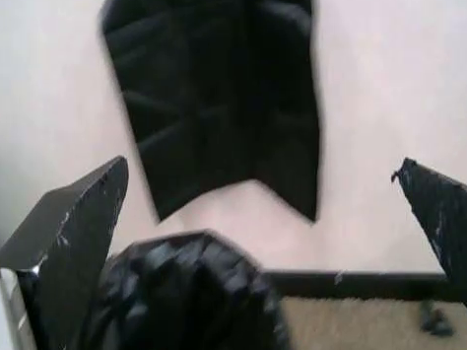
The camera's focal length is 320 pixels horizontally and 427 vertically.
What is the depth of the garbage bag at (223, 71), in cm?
40.1
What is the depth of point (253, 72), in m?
0.441
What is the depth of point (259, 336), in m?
0.344
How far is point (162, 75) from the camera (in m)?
0.438
